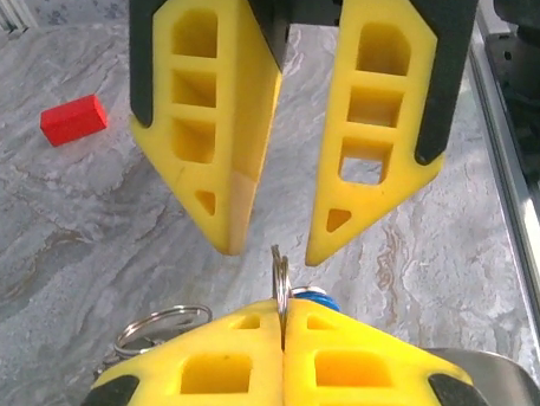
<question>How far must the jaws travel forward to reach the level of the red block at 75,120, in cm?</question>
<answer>Something like 38.0 centimetres.</answer>
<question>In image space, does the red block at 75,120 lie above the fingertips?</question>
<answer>Yes.</answer>
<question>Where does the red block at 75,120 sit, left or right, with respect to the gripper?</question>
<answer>For the red block at 75,120, it's left.</answer>
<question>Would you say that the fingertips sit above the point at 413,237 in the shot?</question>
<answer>No.</answer>
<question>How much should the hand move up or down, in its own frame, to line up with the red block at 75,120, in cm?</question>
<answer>It's 10.5 centimetres down.</answer>
